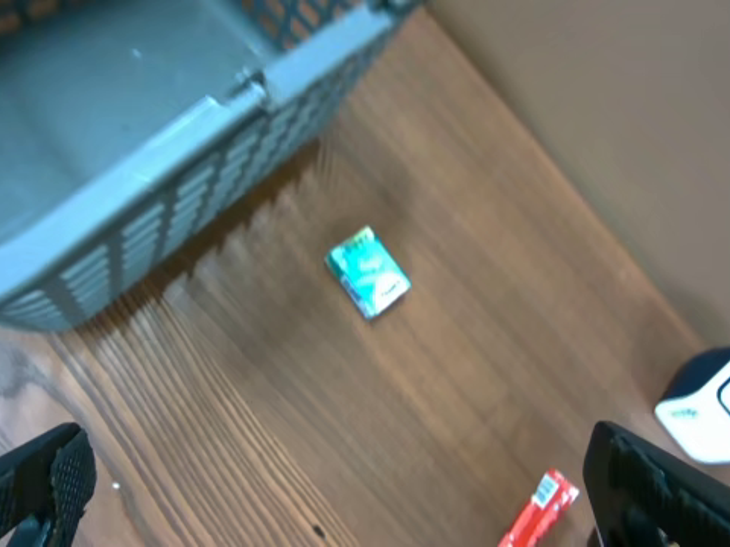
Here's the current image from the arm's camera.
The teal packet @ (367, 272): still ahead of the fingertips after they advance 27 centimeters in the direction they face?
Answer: Yep.
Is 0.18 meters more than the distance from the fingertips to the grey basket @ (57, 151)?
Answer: Nope.
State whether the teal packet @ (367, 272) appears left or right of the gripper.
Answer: From what I can see, right.
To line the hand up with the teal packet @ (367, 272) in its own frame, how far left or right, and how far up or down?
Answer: You'd move 2.5 centimeters right and 13.3 centimeters down.
